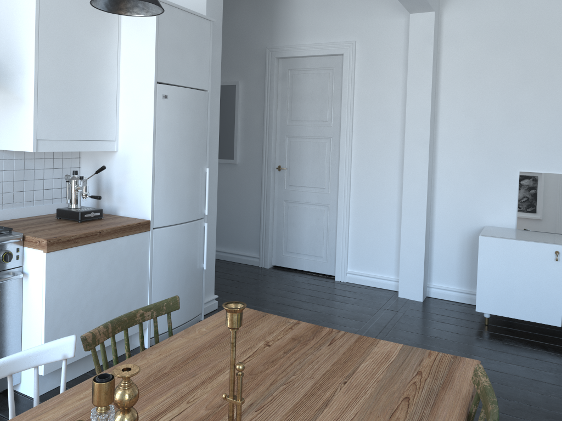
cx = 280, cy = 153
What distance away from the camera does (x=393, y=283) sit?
187 inches

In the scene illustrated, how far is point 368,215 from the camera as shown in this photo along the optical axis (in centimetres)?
488

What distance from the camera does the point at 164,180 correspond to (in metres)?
3.34

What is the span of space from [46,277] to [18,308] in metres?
0.27

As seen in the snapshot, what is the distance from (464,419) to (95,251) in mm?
2234

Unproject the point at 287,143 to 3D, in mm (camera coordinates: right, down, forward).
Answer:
(76, -107, 5369)

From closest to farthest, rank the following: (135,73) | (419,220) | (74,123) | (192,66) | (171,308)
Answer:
(171,308), (74,123), (135,73), (192,66), (419,220)

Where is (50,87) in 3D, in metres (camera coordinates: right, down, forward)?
(-1.39, -0.39, 2.90)

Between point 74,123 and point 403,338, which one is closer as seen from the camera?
point 74,123

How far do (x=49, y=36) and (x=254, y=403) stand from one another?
96.5 inches

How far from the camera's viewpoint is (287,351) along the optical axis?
170 cm

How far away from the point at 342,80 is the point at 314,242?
68.7 inches

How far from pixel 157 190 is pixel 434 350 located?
224 centimetres

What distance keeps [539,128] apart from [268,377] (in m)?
3.60

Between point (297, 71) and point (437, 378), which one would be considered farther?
point (297, 71)

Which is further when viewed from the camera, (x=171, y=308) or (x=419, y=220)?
(x=419, y=220)

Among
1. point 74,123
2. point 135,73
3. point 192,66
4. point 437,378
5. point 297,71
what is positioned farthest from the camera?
point 297,71

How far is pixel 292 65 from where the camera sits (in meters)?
5.33

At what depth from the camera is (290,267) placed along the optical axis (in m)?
5.36

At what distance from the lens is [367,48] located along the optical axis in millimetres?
4862

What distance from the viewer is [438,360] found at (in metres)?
1.65

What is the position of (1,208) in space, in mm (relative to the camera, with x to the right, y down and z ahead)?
(-1770, 349, 3059)

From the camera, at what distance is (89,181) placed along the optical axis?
3535 millimetres
